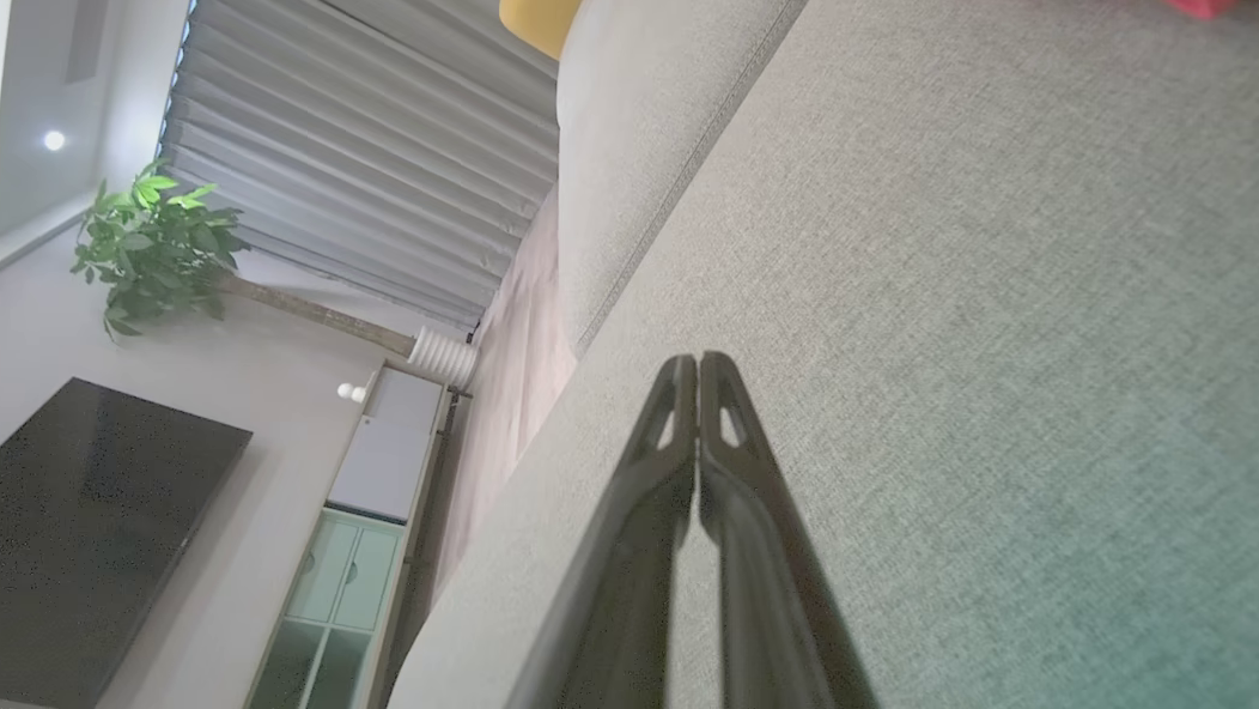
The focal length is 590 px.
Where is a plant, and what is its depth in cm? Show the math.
Location: (153, 242)
Edge pixels: (139, 174), (170, 314)
Span in pixels = √((170 − 139)² + (314 − 174)²) = 143 px
True span ≈ 72.7 cm
Depth = focal length × true span ÷ span in pixels = 590 × 72.7 ÷ 143 = 300.0 cm
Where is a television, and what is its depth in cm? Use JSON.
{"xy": [58, 529], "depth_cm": 192.6}
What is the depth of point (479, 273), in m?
3.979
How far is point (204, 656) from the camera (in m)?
1.977
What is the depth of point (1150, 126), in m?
0.139
